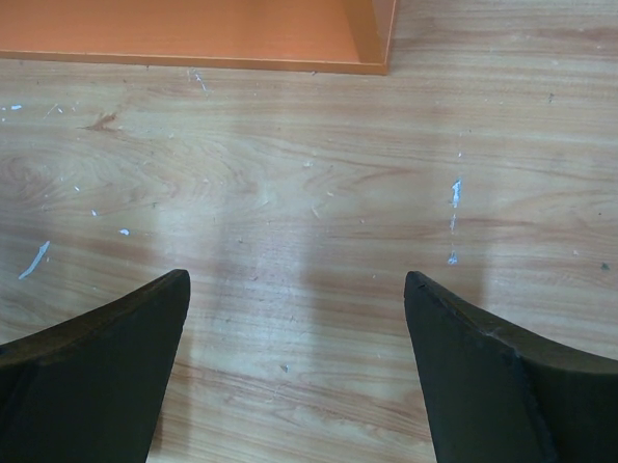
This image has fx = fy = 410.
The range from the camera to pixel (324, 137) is 215 millimeters.
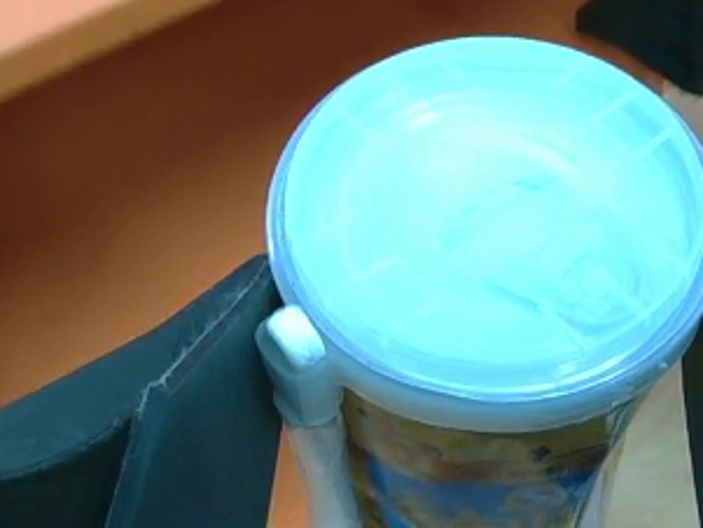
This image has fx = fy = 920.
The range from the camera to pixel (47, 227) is 403 millimeters.
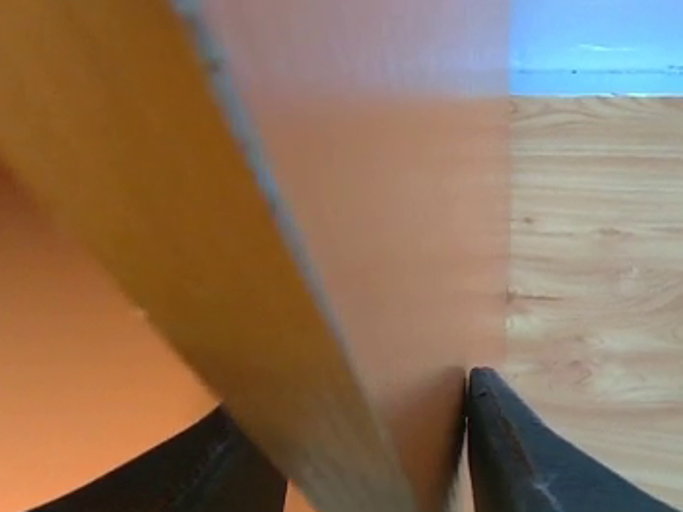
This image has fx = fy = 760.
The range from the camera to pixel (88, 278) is 203 millimeters.
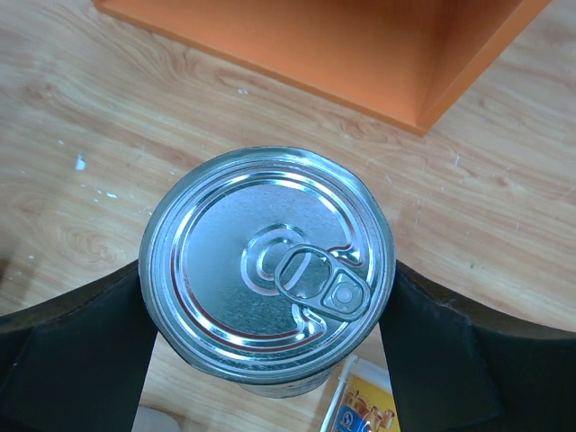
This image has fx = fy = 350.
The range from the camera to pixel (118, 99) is 323 millimeters.
